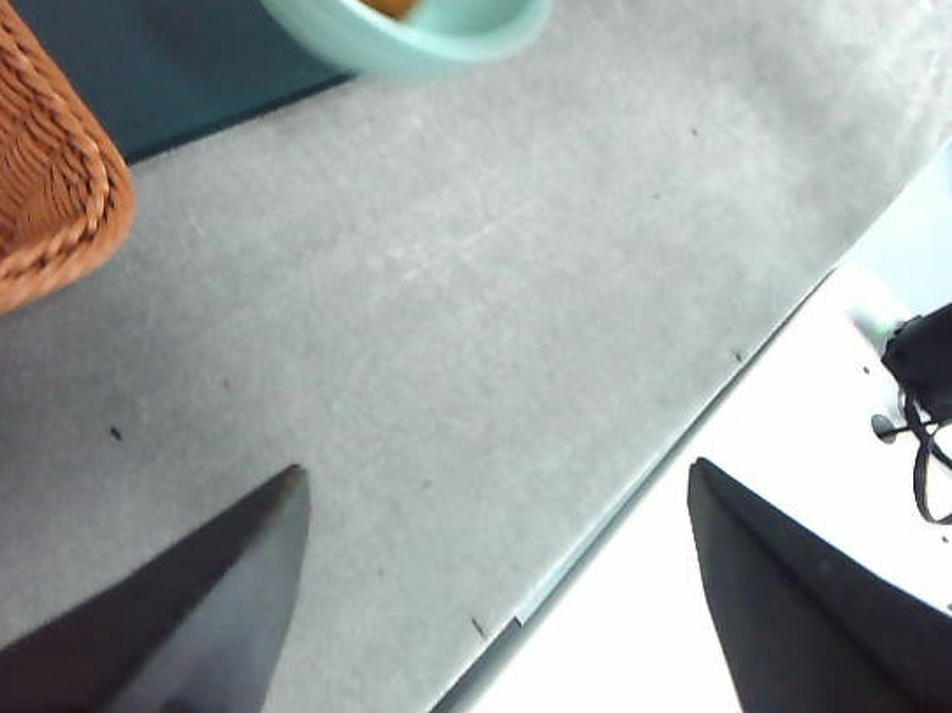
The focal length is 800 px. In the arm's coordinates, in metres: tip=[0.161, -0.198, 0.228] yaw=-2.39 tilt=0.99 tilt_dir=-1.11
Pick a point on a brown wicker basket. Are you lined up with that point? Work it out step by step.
Brown wicker basket: at (28, 202)
Spot straight below the gripper: (271, 668)
Gap right in the image ≈ -0.113 m
Gap up in the image ≈ 0.143 m
Image right, in the arm's axes = (cos(yaw), sin(yaw)) = (cos(-2.39), sin(-2.39)) = (-0.731, -0.683)
Image up, in the arm's axes = (-sin(yaw), cos(yaw)) = (0.683, -0.731)
Move = gap right × image right + gap up × image up = -0.113 × (-0.731, -0.683) + 0.143 × (0.683, -0.731) = (0.180, -0.027) m
Target = tip + move = (0.161, -0.198) + (0.180, -0.027) = (0.341, -0.225) m
Distance to move = √(0.180² + (-0.027)²) = 0.182 m
Lined up (within 0.02 m)? 0.182 ≥ 0.02, so no
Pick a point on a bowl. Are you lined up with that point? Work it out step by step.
Bowl: at (482, 9)
Spot straight below the gripper: (271, 668)
Gap right in the image ≈ 0.036 m
Gap up in the image ≈ 0.252 m
Image right, in the arm's axes = (cos(yaw), sin(yaw)) = (cos(-2.39), sin(-2.39)) = (-0.731, -0.683)
Image up, in the arm's axes = (-sin(yaw), cos(yaw)) = (0.683, -0.731)
Move = gap right × image right + gap up × image up = 0.036 × (-0.731, -0.683) + 0.252 × (0.683, -0.731) = (0.146, -0.209) m
Target = tip + move = (0.161, -0.198) + (0.146, -0.209) = (0.307, -0.407) m
Distance to move = √(0.146² + (-0.209)²) = 0.255 m
Lined up (within 0.02 m)? 0.255 ≥ 0.02, so no
